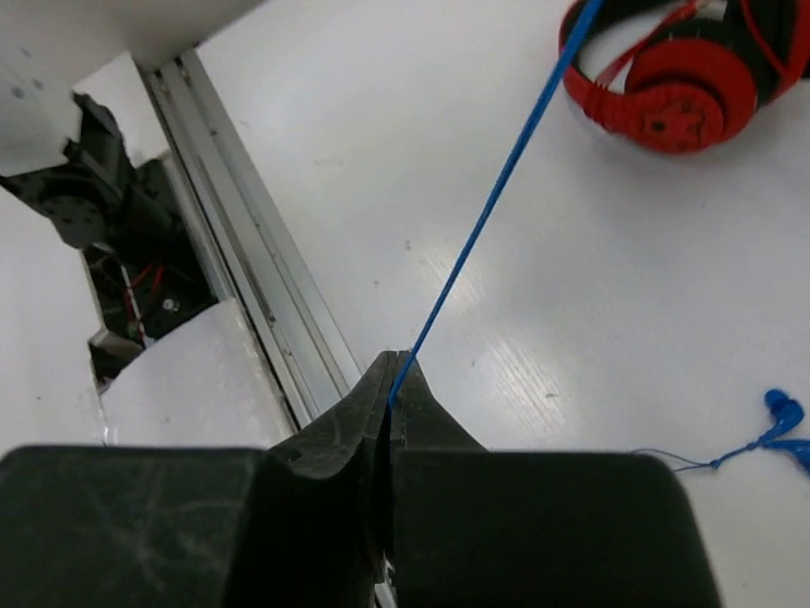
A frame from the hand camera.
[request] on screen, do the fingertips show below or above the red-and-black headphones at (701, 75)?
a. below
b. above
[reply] a
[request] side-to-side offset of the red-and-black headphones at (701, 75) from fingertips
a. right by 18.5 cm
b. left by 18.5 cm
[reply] a
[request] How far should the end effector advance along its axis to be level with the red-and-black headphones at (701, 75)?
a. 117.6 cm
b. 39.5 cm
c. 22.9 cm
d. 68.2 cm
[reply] c
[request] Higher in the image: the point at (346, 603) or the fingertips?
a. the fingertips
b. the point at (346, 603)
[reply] a
